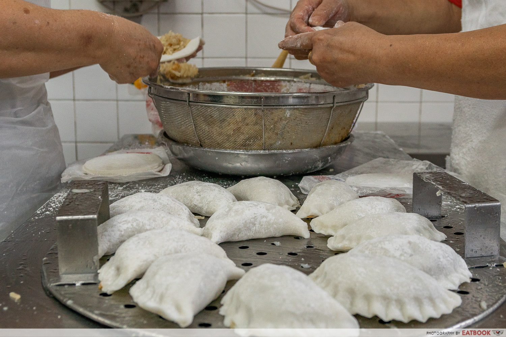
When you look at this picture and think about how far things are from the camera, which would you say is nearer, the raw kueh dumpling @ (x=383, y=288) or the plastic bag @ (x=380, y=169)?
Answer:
Looking at the raw kueh dumpling @ (x=383, y=288) and the plastic bag @ (x=380, y=169), what sits nearer the lens is the raw kueh dumpling.
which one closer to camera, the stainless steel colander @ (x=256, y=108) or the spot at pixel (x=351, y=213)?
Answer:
Between the stainless steel colander @ (x=256, y=108) and the spot at pixel (x=351, y=213), the one more in the foreground is the spot at pixel (x=351, y=213).
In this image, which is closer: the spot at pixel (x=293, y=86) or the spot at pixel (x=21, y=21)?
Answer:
Comparing the spot at pixel (x=293, y=86) and the spot at pixel (x=21, y=21), the smaller distance from the camera belongs to the spot at pixel (x=21, y=21).
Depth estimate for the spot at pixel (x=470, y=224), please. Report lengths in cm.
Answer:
From where the picture was taken, the spot at pixel (x=470, y=224) is about 60.1 centimetres away.
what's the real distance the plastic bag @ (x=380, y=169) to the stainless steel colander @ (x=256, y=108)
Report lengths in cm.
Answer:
The Euclidean distance from the plastic bag @ (x=380, y=169) to the stainless steel colander @ (x=256, y=108) measures 21.7 centimetres.
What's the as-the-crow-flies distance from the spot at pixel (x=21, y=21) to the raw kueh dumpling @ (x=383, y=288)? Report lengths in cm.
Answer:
Going straight from the spot at pixel (x=21, y=21) to the raw kueh dumpling @ (x=383, y=288) covers 46.7 centimetres.
